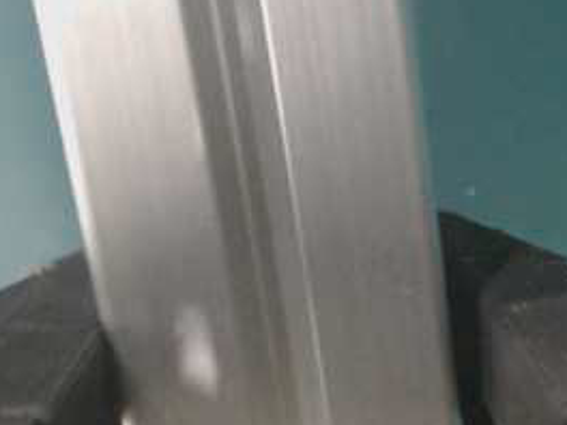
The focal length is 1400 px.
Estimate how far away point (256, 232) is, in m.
0.121
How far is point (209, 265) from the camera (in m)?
0.120
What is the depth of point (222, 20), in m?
0.116
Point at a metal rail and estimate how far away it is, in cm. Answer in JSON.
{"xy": [226, 162], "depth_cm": 11.8}
